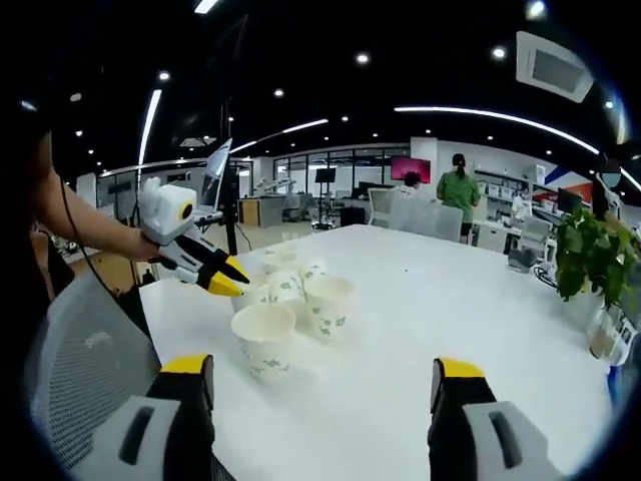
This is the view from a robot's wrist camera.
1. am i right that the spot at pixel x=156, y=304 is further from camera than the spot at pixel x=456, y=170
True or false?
false
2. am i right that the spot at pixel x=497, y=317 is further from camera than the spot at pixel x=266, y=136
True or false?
false
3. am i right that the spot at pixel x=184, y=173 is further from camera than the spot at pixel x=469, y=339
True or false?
true
